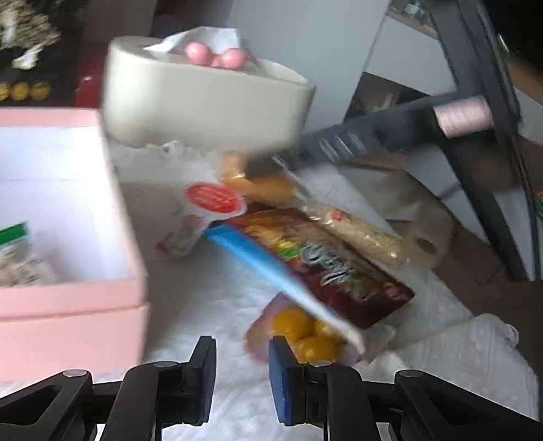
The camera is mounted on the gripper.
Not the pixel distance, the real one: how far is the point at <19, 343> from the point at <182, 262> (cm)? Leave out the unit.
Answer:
14.7
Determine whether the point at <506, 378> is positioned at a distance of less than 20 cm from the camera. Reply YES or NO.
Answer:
NO.
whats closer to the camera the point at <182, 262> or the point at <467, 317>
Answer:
point at <182, 262>
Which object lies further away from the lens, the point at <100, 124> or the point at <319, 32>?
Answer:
point at <319, 32>
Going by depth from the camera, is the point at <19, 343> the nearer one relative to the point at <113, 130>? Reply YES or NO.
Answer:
YES.
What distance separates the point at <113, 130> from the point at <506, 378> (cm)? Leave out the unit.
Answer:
43.4
